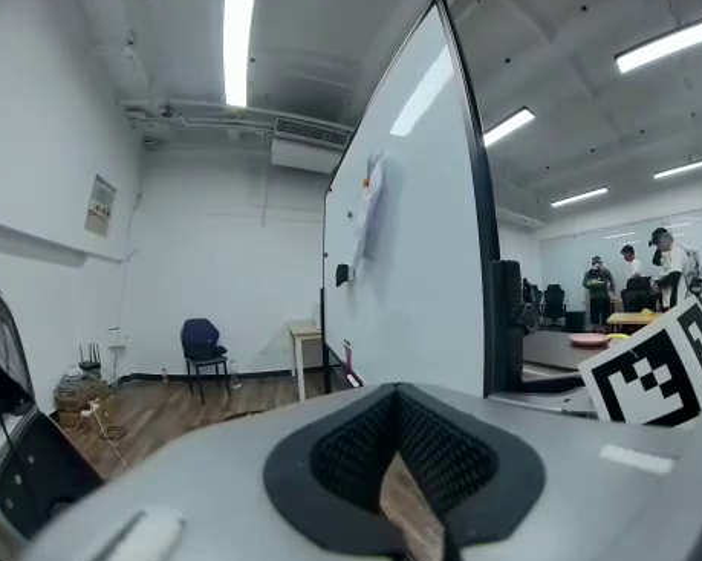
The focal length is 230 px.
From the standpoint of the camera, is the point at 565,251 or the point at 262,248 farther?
the point at 565,251

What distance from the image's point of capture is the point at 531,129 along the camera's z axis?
96.77 inches

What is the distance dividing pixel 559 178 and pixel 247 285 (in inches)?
249.55

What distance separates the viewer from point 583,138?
2.226m

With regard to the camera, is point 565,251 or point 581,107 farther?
point 565,251

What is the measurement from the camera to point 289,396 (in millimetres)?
2344

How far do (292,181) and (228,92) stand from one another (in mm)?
1618

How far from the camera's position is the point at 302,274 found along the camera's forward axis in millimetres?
3162

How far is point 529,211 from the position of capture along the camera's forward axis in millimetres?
4386

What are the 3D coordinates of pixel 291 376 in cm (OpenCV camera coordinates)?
(-80.7, 125.7, 295.5)

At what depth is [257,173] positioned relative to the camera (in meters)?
2.987

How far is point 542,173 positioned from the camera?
3.588 metres

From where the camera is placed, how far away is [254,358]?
9.484 ft

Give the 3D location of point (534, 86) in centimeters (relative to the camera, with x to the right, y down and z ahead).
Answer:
(210.6, -241.6, 170.5)

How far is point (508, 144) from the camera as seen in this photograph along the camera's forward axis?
295.8cm

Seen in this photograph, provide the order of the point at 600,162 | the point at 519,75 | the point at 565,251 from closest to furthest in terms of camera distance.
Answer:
1. the point at 519,75
2. the point at 600,162
3. the point at 565,251

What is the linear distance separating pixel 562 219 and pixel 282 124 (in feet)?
19.772

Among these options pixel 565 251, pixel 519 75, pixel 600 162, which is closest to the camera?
pixel 519 75

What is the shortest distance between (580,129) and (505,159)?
1.479 metres

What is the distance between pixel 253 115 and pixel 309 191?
4.105 ft

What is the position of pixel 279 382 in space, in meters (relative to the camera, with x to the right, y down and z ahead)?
(-0.915, 1.258, 2.761)

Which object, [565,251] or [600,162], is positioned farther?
[565,251]

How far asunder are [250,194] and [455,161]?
324.6cm
